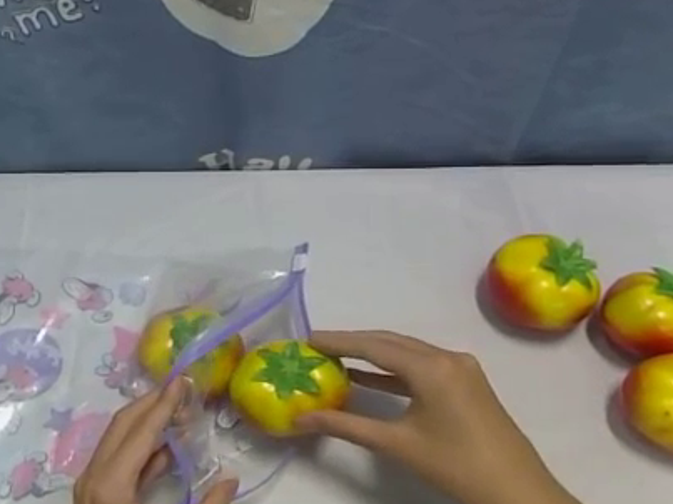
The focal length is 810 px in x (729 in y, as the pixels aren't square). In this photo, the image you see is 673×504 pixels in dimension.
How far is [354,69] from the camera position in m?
0.62

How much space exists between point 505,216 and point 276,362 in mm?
256

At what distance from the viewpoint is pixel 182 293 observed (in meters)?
0.61

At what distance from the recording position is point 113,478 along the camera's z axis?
1.421 ft

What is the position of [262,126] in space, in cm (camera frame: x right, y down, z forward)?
(-5.9, -11.2, 65.2)

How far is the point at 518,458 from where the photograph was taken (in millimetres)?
462

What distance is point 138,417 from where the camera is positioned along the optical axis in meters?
0.46

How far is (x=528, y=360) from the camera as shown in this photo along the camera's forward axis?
61.9 centimetres

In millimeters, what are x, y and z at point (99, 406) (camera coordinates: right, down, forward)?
(-167, 123, 556)

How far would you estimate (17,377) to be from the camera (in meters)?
0.56

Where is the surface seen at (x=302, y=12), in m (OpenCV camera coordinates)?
(-0.024, -0.180, 0.555)

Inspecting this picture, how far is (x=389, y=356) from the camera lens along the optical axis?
1.558ft

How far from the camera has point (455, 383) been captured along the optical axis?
0.47 m
